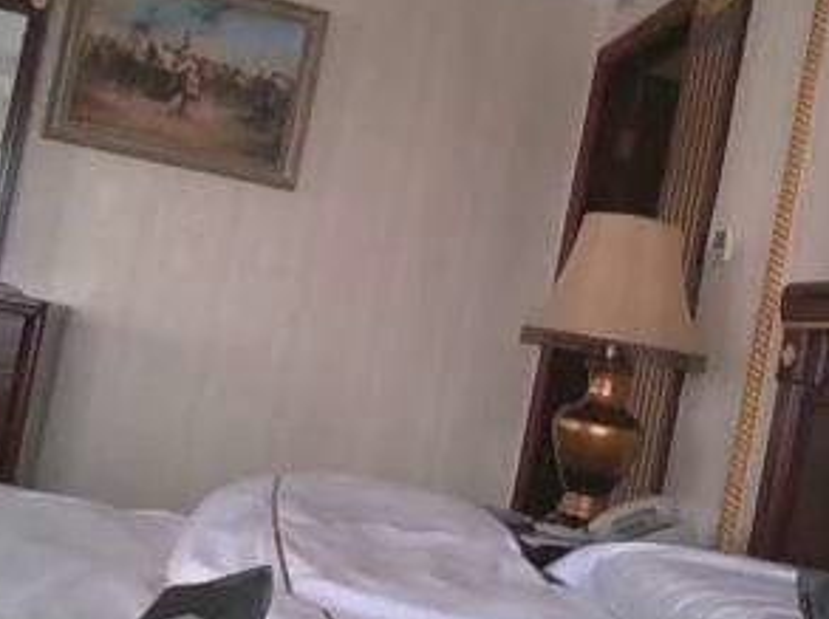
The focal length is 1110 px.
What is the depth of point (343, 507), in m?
1.448
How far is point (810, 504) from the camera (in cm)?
193.6
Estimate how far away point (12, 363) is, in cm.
295.6
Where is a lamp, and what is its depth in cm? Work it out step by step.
Position in the image: (621, 292)
Endpoints: (592, 213), (630, 464)
Apparent size = √((630 − 592)² + (464 − 213)²) = 254 px
Actual size ≈ 57.6 cm
Distance from the camera = focal length × actual size ÷ apparent size = 1110 × 57.6 ÷ 254 = 251.7 cm
